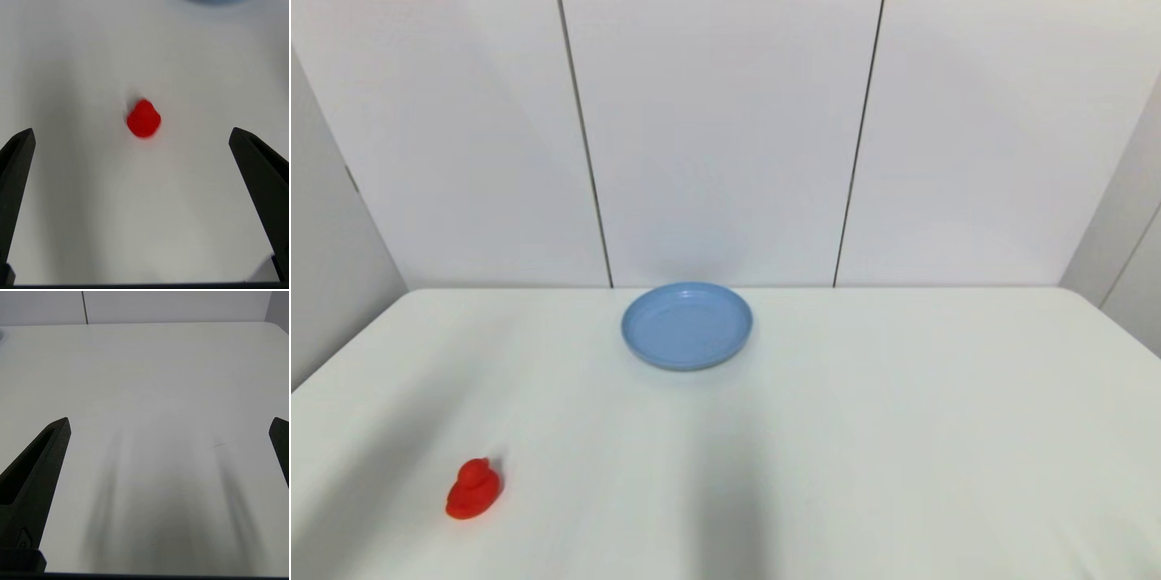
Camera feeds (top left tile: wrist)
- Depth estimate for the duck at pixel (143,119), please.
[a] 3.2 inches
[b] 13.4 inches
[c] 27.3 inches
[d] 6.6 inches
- b
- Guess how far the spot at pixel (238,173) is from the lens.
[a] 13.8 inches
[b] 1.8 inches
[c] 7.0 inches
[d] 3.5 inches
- a
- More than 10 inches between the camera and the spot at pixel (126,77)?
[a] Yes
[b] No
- a
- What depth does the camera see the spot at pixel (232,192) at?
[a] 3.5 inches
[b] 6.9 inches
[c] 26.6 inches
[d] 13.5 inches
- d
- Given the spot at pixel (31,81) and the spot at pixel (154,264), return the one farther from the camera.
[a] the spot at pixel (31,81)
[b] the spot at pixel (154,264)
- a
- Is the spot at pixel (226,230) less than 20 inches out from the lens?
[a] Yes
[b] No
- a
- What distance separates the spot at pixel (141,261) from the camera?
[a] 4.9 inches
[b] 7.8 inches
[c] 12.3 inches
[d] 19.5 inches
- c
